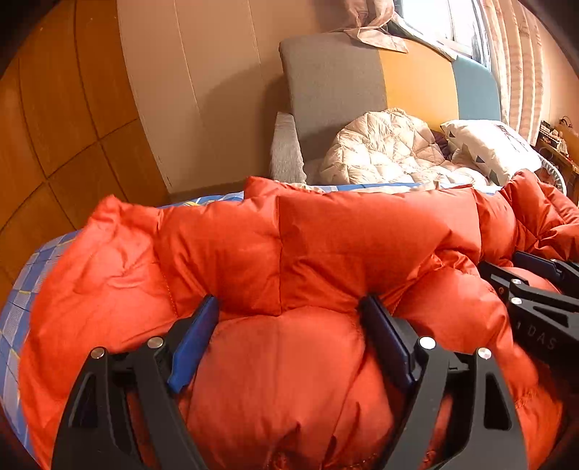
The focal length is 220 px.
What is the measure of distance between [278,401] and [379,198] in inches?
4.11

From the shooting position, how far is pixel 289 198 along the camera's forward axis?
0.409ft

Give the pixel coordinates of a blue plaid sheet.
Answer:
(21, 289)

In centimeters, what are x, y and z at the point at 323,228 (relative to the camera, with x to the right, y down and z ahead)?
(1.7, -0.6, 10.8)

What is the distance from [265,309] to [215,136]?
128.1cm

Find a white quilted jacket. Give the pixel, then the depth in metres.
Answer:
(383, 152), 0.588 metres

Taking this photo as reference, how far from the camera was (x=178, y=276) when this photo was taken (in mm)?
110

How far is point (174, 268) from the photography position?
0.363 feet

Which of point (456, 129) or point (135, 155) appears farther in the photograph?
point (135, 155)

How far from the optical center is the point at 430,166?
568 mm

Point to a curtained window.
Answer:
[513, 54]

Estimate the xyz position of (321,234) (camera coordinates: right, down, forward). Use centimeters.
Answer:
(1.6, -0.3, 10.7)

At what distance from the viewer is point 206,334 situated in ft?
0.291

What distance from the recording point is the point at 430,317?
8.4cm

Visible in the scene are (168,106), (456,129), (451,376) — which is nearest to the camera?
(451,376)

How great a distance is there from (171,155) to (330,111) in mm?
1031

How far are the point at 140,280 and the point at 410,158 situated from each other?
2.425 feet

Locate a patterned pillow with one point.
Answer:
(485, 144)

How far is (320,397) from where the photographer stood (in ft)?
0.202

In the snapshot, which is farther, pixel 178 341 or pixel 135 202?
pixel 135 202

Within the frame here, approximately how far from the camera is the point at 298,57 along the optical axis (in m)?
0.625
